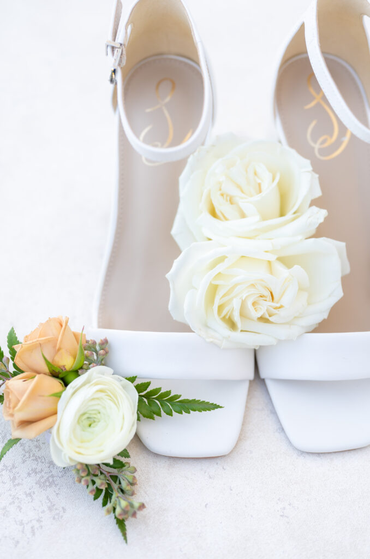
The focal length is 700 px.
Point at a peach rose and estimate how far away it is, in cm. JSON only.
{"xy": [49, 346], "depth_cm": 33.7}
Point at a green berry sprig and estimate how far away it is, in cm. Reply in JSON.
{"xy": [112, 488], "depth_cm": 32.9}
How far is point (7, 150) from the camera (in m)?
0.499
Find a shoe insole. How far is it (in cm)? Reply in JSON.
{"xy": [149, 194], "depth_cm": 42.5}
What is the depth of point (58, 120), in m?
0.516
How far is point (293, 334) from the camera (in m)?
0.349
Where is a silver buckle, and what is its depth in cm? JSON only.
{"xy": [115, 57], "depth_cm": 38.7}
